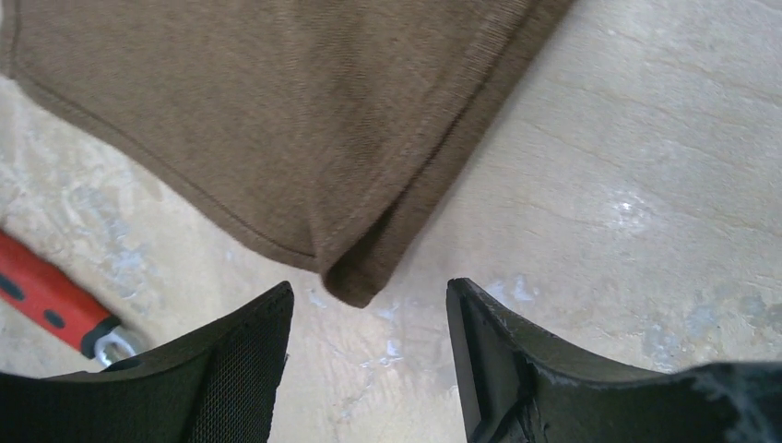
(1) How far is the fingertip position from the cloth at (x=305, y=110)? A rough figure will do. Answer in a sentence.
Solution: From the fingertips, the distance to the cloth at (x=305, y=110) comes to 0.08 m.
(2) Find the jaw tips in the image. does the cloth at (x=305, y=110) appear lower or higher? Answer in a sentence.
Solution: The cloth at (x=305, y=110) is higher in the image.
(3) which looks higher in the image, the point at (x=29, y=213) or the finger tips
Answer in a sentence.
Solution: The point at (x=29, y=213) is higher in the image.
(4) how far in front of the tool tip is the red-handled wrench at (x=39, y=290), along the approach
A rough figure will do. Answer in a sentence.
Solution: The forward distance from the fingertips along the gripper's pointing direction to the red-handled wrench at (x=39, y=290) is 0.04 m.
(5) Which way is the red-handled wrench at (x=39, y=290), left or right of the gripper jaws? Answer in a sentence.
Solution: Relative to my fingers, the red-handled wrench at (x=39, y=290) is on my left.
